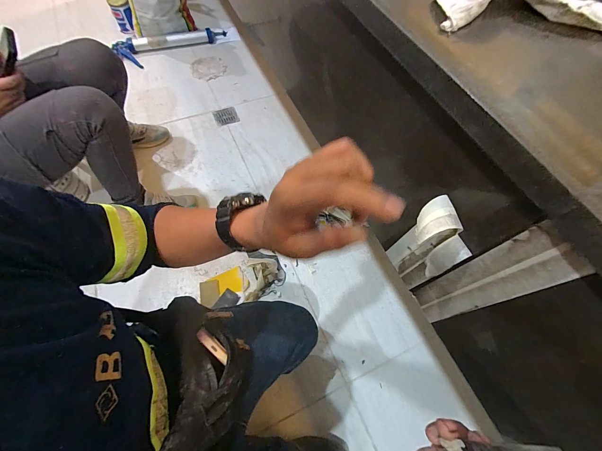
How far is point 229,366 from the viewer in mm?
361

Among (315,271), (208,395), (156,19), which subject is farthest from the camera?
(156,19)

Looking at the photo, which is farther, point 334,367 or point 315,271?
point 315,271

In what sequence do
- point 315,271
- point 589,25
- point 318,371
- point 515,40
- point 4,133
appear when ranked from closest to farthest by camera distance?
1. point 589,25
2. point 515,40
3. point 4,133
4. point 318,371
5. point 315,271

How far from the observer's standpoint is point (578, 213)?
13.0 cm

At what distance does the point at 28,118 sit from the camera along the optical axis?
1.981 ft

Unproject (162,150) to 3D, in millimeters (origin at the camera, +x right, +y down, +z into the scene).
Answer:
(-571, -309, 1132)

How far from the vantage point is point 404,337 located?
2.828 ft

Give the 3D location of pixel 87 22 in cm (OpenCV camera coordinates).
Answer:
(-111.1, -106.0, 143.5)

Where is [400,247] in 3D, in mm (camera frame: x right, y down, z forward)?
(106, 23, 292)

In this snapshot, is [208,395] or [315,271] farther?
[315,271]

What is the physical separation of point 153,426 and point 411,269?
0.321 meters

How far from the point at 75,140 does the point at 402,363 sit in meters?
1.056

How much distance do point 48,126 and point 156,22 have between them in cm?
104.4

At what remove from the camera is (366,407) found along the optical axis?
2.550 feet

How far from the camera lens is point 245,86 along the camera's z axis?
4.403ft

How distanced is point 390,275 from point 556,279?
31.60 inches

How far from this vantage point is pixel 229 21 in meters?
1.575

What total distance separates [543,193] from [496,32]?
0.164m

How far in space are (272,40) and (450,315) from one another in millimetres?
1634

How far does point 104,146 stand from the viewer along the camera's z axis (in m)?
0.664

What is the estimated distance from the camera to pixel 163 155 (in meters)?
1.131

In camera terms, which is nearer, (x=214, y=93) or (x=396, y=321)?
(x=396, y=321)
